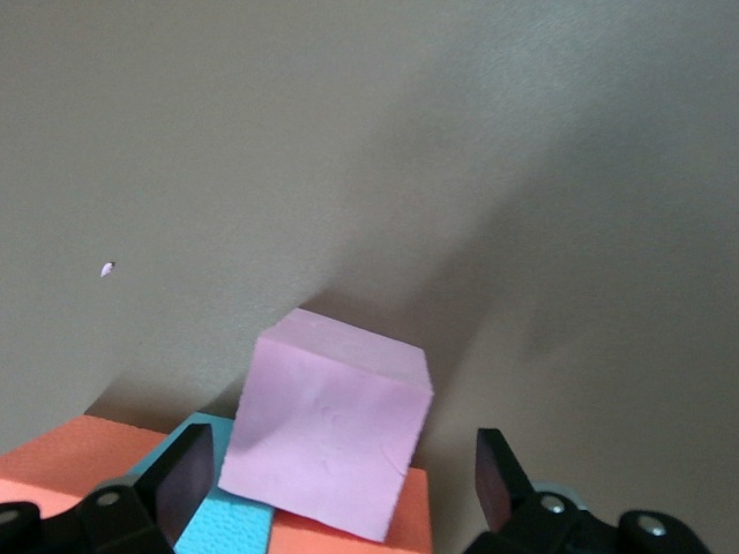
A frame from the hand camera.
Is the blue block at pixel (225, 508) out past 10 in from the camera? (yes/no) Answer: no
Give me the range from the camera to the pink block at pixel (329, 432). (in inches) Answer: 6.1 in
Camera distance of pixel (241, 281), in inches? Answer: 8.4 in
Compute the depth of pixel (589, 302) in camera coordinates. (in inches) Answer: 8.0 in
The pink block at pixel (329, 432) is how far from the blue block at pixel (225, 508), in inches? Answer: 2.0 in
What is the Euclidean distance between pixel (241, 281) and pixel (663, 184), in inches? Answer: 7.7 in
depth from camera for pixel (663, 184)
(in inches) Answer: 7.7 in
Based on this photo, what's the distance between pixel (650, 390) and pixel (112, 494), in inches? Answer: 8.5 in
